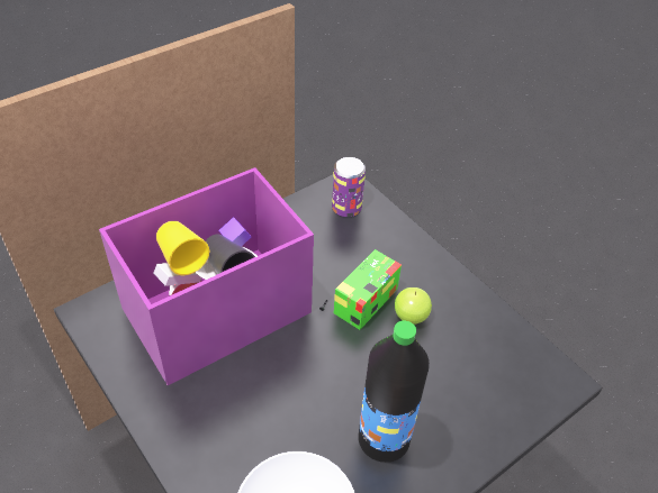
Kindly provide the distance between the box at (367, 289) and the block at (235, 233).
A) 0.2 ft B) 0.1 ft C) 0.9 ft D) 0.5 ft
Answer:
C
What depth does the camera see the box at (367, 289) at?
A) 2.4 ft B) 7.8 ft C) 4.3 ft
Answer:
C
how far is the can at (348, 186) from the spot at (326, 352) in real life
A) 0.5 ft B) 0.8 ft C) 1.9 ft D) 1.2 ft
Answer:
D
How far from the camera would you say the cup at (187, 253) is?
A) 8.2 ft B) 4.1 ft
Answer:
B
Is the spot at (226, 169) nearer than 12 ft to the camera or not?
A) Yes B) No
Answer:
A
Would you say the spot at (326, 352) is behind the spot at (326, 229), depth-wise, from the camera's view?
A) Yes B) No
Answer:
B
